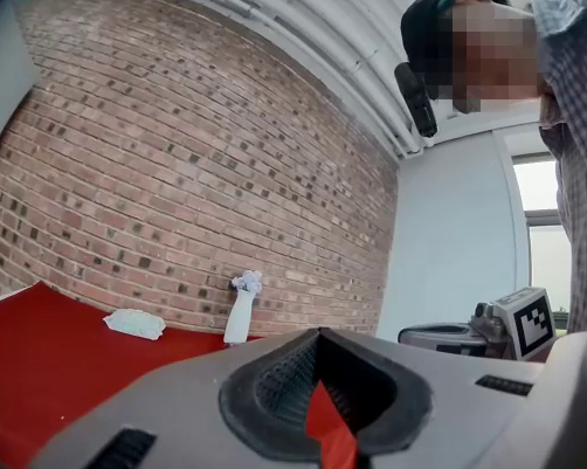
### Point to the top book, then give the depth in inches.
I don't see any top book in this image.

### Quick one: depth of the brick wall at pixel (172, 183), in inches?
26.0 inches

